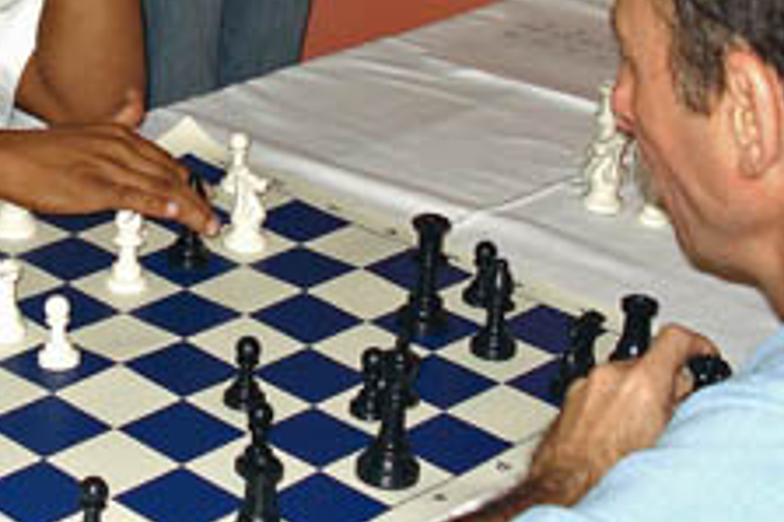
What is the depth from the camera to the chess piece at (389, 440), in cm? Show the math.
Edge pixels: (392, 369), (410, 488)
Physical span parallel to the image plane ≈ 10.1 cm
Apparent span = √((410 − 392)² + (488 − 369)²) = 120 px
Focal length ≈ 1890 px
Depth = focal length × physical span / apparent span = 1890 × 10.1 / 120 = 159.1 cm
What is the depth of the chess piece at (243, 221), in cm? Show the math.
Edge pixels: (243, 170), (243, 262)
Physical span parallel to the image plane ≈ 9.9 cm
Apparent span = 262 − 170 = 92 px
Depth = focal length × physical span / apparent span = 1890 × 9.9 / 92 = 203.4 cm
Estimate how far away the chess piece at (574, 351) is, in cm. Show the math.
Edge pixels: (592, 310), (558, 403)
Physical span parallel to the image plane ≈ 9.4 cm
Apparent span = √((592 − 558)² + (403 − 310)²) = 99 px
Depth = focal length × physical span / apparent span = 1890 × 9.4 / 99 = 179.5 cm
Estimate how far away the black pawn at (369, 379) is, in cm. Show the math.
Edge pixels: (379, 347), (361, 420)
Physical span parallel to the image plane ≈ 6.7 cm
Apparent span = √((379 − 361)² + (420 − 347)²) = 75 px
Depth = focal length × physical span / apparent span = 1890 × 6.7 / 75 = 168.8 cm
